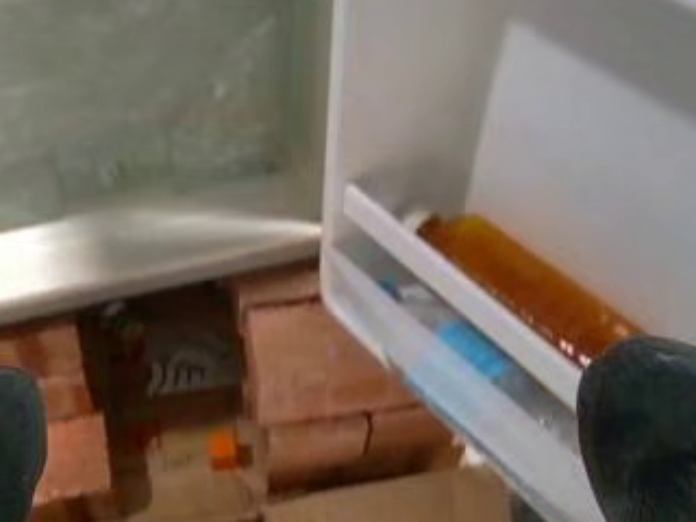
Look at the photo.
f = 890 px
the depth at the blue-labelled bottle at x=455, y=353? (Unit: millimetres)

564 millimetres

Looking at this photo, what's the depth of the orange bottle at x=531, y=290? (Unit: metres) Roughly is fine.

0.59 metres

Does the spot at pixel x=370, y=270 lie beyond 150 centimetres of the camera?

no

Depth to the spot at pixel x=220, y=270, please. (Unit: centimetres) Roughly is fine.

81 centimetres

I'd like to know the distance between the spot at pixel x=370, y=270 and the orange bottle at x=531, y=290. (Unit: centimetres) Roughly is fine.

12 centimetres

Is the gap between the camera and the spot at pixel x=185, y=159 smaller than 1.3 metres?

yes

